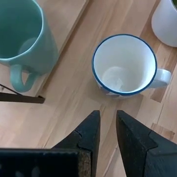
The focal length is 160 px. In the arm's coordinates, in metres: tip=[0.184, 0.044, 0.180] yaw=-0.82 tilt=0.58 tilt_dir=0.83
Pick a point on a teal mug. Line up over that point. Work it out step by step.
Teal mug: at (10, 36)
Spot straight below the gripper: (106, 123)
Error right in the image ≈ -0.144 m
Error up in the image ≈ 0.129 m
Image right, in the arm's axes = (cos(yaw), sin(yaw)) = (cos(-0.82), sin(-0.82)) = (0.682, -0.731)
Image up, in the arm's axes = (-sin(yaw), cos(yaw)) = (0.731, 0.682)
Move = error right × image right + error up × image up = -0.144 × (0.682, -0.731) + 0.129 × (0.731, 0.682) = (-0.004, 0.193) m
Target = tip + move = (0.184, 0.044) + (-0.004, 0.193) = (0.180, 0.237) m
Distance to move = √((-0.004)² + 0.193²) = 0.193 m
Lined up before the move (within 0.02 m)? 0.193 ≥ 0.02, so no
